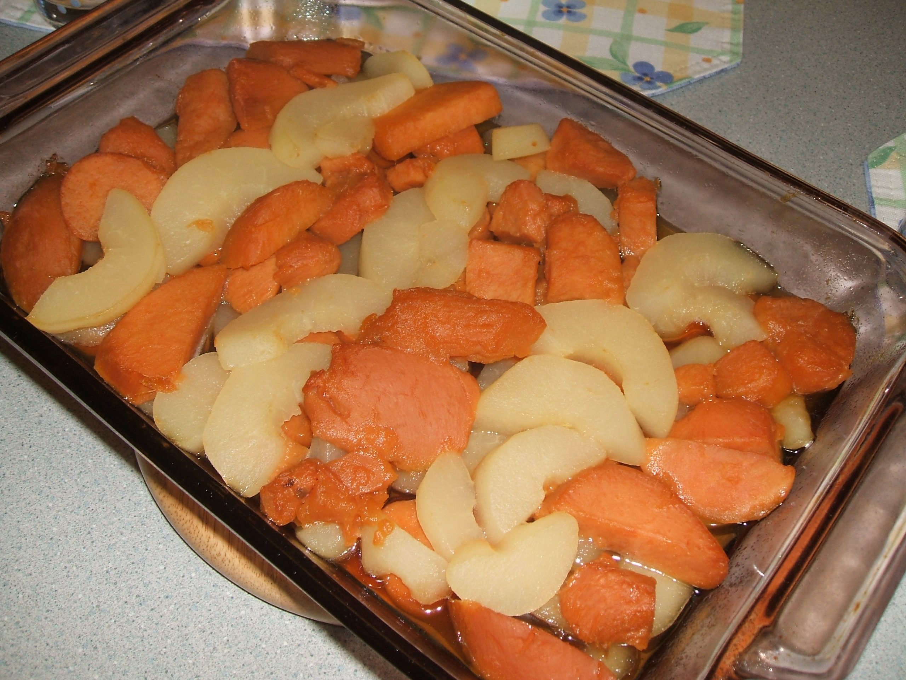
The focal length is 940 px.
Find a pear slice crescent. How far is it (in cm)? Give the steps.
Position in the image: (108, 274)
Endpoints: (55, 332), (149, 217)
Size in pixels = sqrt((149 - 55)**2 + (332 - 217)**2) = 149 px
Real size ~ 6.3 cm
Distance = focal length * real size / size in pixels = 940 * 6.3 / 149 = 39.7 cm
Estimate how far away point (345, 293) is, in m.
0.41
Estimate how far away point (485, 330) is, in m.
0.38
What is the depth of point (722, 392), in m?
0.40
